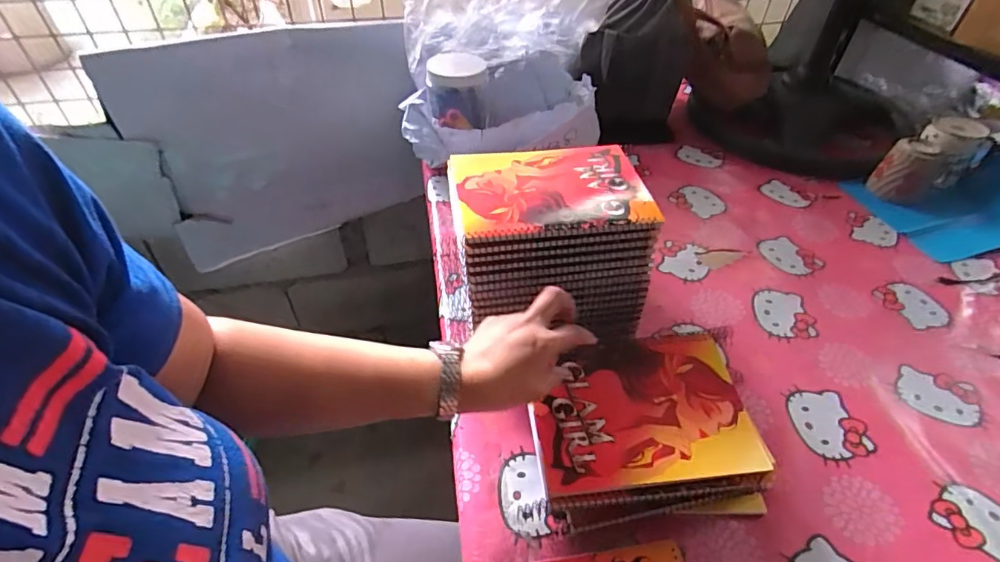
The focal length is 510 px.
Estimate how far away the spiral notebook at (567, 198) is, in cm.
54.2
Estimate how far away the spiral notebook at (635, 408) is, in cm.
48.5
